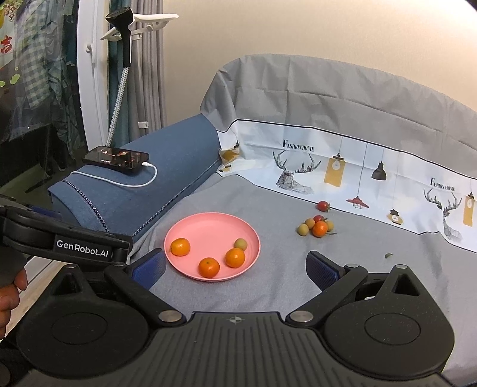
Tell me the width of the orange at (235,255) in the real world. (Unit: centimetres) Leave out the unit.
3.8
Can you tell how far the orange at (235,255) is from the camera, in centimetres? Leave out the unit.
41.8
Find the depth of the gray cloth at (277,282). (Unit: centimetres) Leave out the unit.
40.3
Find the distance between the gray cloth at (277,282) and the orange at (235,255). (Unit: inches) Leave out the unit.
3.8
